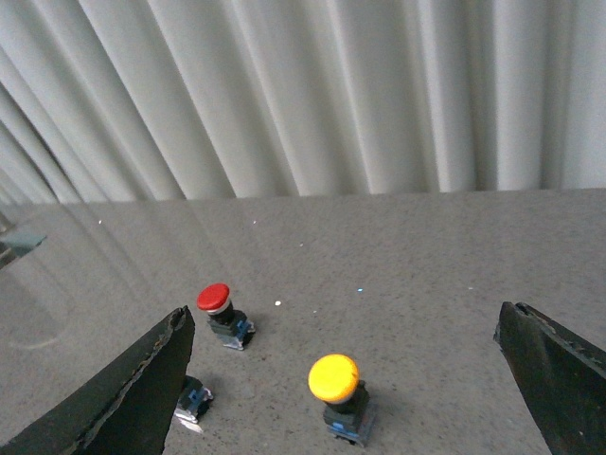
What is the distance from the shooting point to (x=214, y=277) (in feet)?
1.86

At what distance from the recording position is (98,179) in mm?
938

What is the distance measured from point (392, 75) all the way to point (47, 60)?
2.241ft

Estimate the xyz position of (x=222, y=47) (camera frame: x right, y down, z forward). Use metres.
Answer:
(-0.129, -0.295, 0.600)

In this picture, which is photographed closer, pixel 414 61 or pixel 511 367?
pixel 511 367

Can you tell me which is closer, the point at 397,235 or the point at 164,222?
the point at 397,235

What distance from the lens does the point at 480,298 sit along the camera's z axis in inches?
15.37

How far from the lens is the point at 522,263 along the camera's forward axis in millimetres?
409

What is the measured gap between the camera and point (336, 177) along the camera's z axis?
674mm

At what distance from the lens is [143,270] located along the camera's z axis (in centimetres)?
65.4

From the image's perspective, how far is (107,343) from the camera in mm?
523

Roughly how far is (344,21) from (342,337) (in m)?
0.39

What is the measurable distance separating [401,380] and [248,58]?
0.51 meters

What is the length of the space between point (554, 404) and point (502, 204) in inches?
18.53

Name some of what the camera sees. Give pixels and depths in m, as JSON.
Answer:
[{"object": "yellow button", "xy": [338, 392], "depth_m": 0.269}]

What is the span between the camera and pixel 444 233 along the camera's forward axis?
0.49 m

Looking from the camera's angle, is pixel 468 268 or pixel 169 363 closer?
pixel 169 363

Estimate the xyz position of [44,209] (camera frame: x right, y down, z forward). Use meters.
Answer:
(-0.788, -0.067, 1.134)
